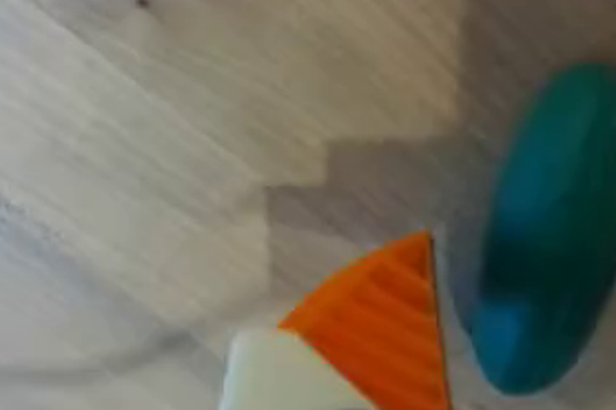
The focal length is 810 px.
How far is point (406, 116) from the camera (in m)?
0.19
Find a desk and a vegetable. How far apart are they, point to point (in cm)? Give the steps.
Desk: at (7, 98), depth: about 18.7 cm
Vegetable: at (561, 227), depth: about 17.0 cm
Gap in the image plane: about 12.8 cm
Depth gap = 18.7 - 17.0 = 1.7 cm
Distance = sqrt(gap in the image plane^2 + depth gap^2) = sqrt(12.8^2 + 1.7^2) = 12.9 cm
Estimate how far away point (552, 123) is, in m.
0.17
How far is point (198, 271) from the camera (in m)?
0.21
